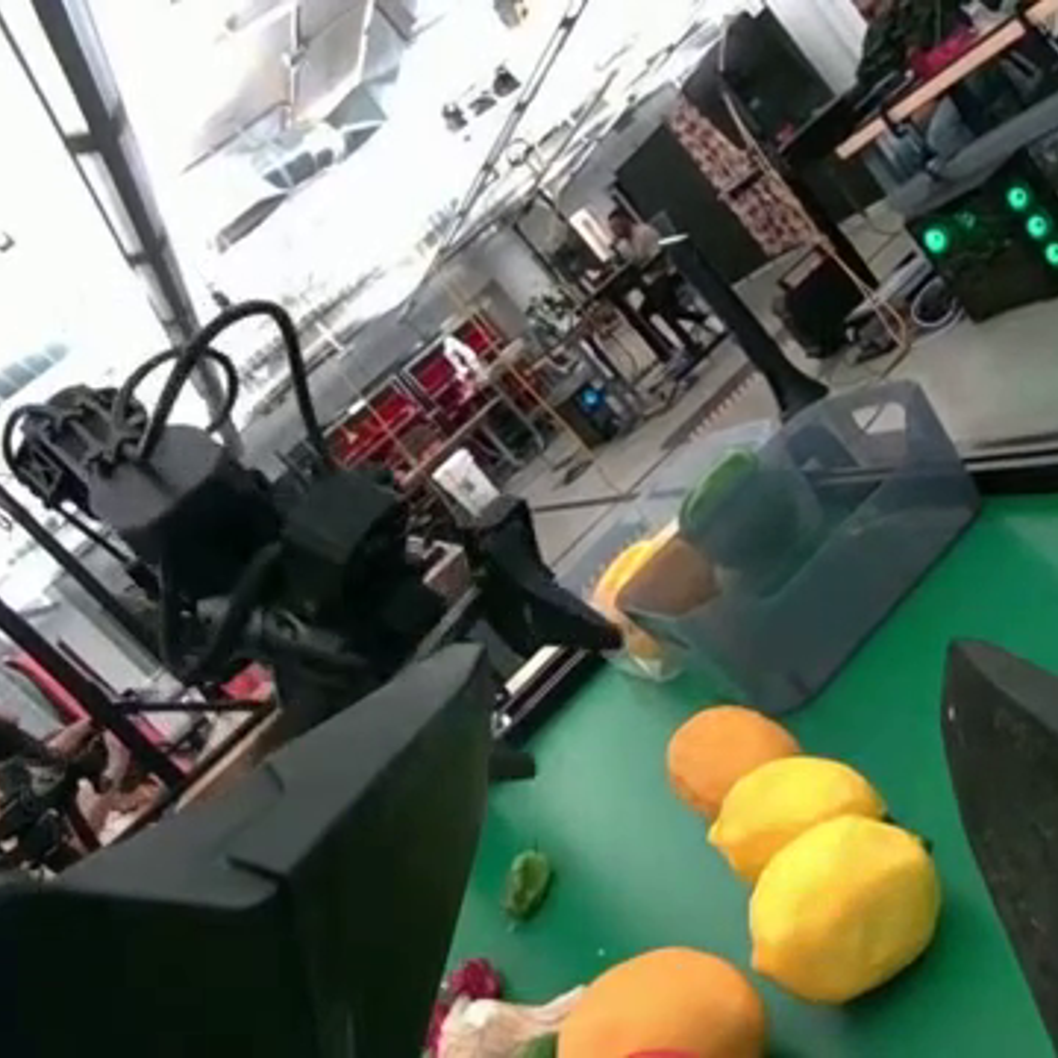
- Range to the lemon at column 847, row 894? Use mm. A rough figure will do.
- 312 mm
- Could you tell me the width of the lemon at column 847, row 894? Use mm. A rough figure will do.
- 67 mm
